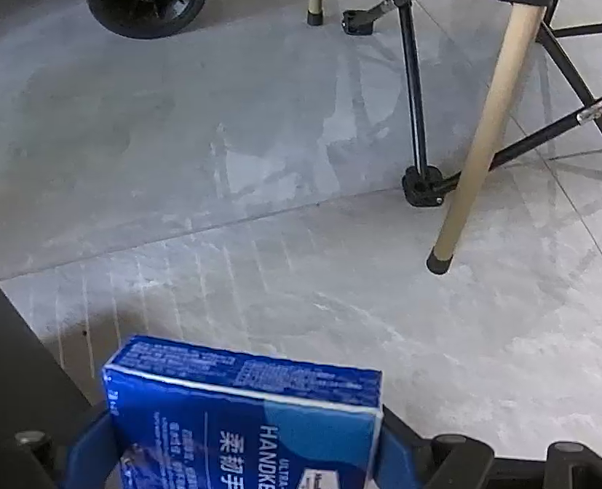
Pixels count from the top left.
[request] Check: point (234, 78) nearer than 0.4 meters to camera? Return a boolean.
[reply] False
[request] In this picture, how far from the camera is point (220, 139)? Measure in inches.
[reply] 23.8 inches.
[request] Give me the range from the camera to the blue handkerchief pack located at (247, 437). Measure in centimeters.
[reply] The blue handkerchief pack located at (247, 437) sits about 11.7 centimeters away.
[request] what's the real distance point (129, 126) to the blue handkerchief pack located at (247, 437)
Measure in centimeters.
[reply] 56.2 centimeters or so.
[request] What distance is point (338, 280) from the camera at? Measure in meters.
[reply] Estimated at 0.508 meters.
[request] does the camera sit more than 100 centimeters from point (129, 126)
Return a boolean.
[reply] False
